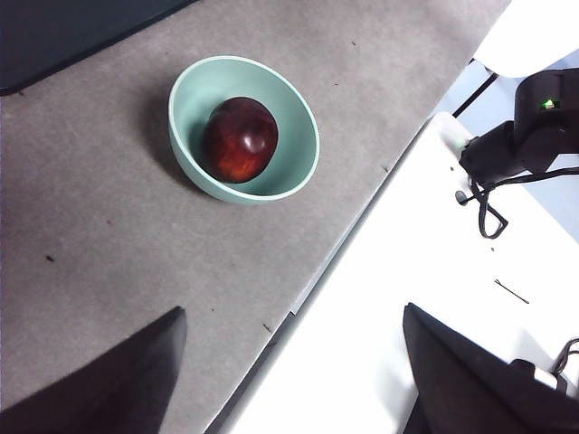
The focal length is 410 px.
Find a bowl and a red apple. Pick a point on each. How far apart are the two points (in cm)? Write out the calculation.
Bowl: pixel (218, 79), depth ≈ 33.1 cm
Red apple: pixel (240, 133), depth ≈ 30.1 cm
Difference in the image plane ≈ 5.4 cm
Depth difference = 33.1 - 30.1 = 3.0 cm
Straight-line distance = √(difference in the image plane² + depth difference²) = √(5.4² + 3.0²) = 6.2 cm
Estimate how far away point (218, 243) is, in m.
0.326
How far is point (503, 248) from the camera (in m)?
0.495
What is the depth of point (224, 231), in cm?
33.2
